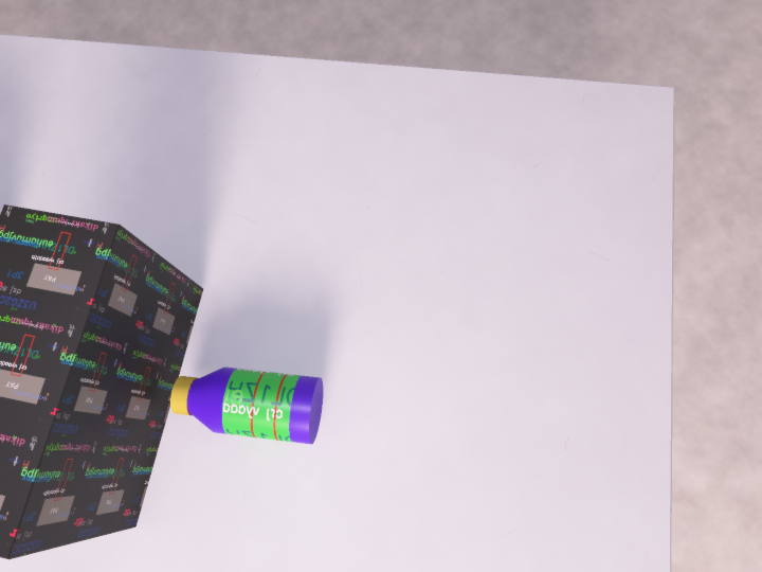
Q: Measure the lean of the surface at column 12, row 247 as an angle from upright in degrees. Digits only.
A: 90
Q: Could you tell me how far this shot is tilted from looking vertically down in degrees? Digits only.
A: 16
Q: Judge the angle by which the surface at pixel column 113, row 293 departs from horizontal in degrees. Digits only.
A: 90
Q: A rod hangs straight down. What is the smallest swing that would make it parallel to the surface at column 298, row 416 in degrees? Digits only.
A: 74
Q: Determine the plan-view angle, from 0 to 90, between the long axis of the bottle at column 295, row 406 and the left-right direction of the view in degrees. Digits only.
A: 7
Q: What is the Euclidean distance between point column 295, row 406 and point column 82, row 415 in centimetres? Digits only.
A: 14
